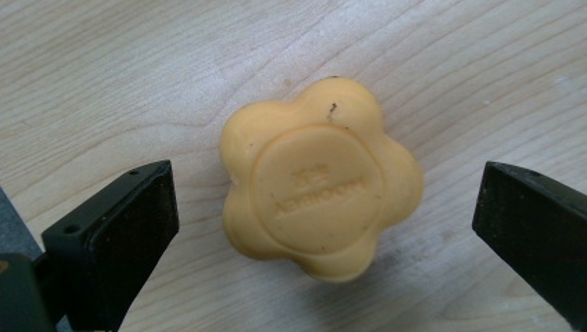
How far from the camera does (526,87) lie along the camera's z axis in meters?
0.112

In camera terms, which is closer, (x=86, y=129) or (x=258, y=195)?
(x=258, y=195)

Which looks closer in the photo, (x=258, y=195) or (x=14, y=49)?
(x=258, y=195)

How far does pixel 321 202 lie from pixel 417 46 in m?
0.071

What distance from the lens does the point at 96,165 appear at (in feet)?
0.414

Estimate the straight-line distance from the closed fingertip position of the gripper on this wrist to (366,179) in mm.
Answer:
29

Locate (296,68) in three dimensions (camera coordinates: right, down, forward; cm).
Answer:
(0.1, -3.8, 11.5)

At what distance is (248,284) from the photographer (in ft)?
0.429

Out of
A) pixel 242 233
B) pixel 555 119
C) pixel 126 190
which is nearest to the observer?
pixel 126 190

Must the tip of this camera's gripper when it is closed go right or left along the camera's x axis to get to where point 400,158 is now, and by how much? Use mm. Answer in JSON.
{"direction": "right", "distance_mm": 22}

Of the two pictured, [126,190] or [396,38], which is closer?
[126,190]

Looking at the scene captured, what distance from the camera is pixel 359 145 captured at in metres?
0.086

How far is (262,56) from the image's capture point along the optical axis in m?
0.115

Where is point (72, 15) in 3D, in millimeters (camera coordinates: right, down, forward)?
(-86, -59, 117)

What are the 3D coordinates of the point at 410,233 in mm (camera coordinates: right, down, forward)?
(48, 28, 124)

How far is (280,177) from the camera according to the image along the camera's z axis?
0.286ft

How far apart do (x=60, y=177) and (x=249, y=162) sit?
96 millimetres

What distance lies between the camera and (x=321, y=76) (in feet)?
0.377

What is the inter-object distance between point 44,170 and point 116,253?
9.6cm

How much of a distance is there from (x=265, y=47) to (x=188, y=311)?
11.8 cm

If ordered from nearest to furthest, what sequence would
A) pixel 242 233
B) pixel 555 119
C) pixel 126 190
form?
pixel 126 190 < pixel 242 233 < pixel 555 119

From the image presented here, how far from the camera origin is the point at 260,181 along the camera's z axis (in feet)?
0.289

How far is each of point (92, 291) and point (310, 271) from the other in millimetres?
58

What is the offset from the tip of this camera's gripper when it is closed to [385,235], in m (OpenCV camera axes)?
(0.028, 0.021, 0.011)

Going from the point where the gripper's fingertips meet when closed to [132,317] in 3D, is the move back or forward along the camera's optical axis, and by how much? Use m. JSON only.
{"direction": "forward", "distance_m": 0.022}

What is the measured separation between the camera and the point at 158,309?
0.443 ft
